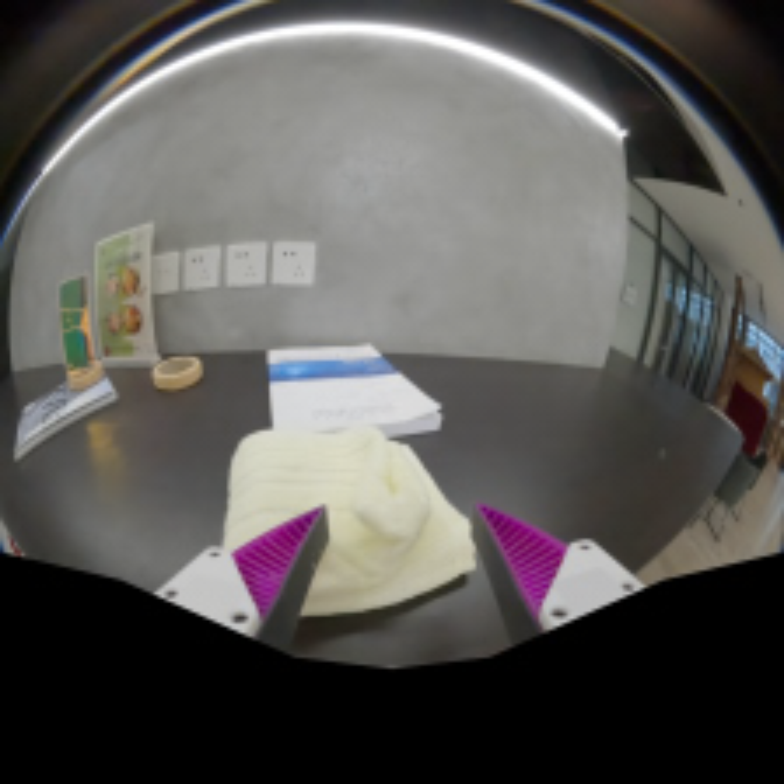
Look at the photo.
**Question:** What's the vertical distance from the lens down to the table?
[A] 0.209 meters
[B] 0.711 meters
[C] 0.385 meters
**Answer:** [A] 0.209 meters

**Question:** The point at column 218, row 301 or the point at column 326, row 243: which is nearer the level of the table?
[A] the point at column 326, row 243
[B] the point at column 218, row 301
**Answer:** [B] the point at column 218, row 301

